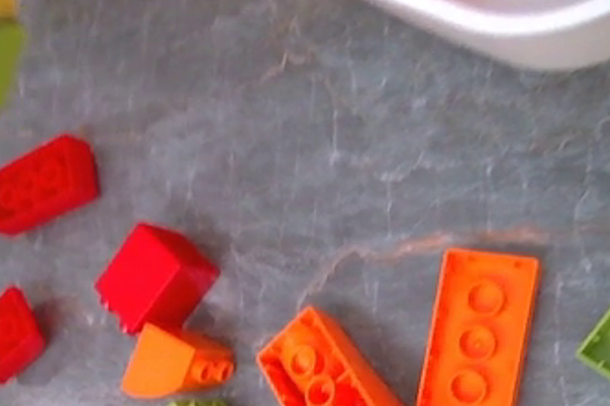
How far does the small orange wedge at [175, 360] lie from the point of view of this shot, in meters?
0.297 m
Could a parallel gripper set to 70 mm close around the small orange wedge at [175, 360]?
yes
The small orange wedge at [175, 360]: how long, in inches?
1.6 in
